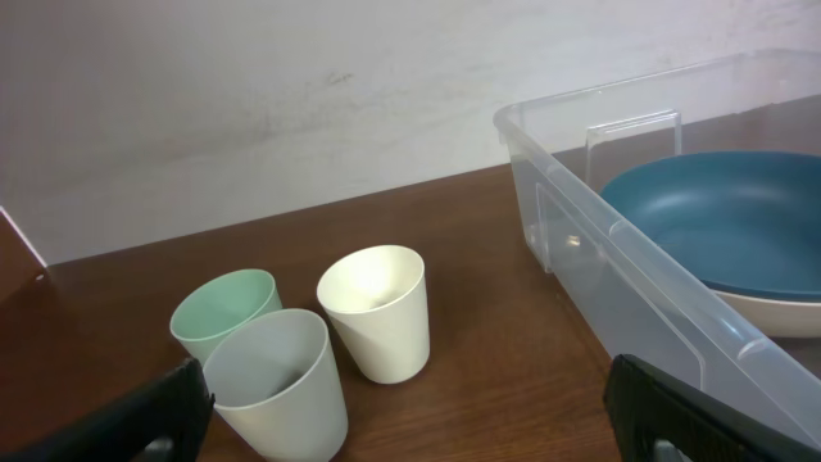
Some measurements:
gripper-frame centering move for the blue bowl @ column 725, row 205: Right by 28.7 cm, then down by 7.3 cm
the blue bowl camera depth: 37.8 cm
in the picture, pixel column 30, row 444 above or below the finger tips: Below
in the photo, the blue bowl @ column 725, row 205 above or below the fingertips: Above
